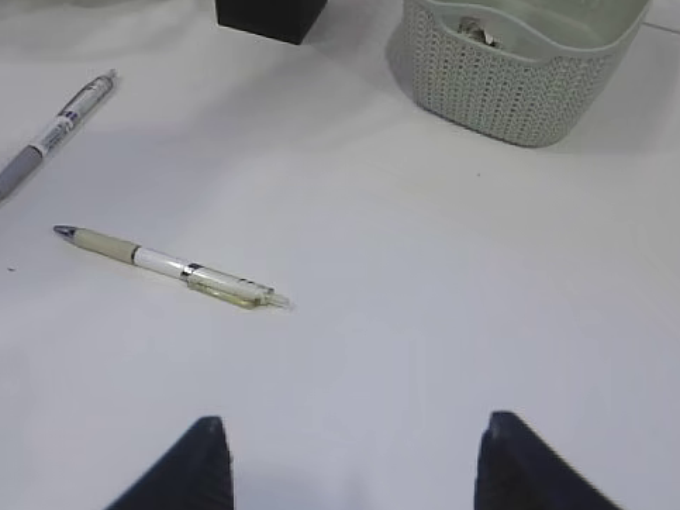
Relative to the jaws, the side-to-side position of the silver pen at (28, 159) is 0.201 m left.
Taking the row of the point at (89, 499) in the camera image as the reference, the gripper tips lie above it.
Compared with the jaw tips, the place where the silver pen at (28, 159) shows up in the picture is higher.
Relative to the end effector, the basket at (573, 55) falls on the right.
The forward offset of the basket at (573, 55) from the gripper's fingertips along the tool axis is 0.336 m.
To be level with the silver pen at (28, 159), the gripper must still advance 0.347 m.
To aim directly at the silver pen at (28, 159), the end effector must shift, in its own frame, down.
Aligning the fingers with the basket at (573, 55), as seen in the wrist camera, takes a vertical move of 0.028 m up.
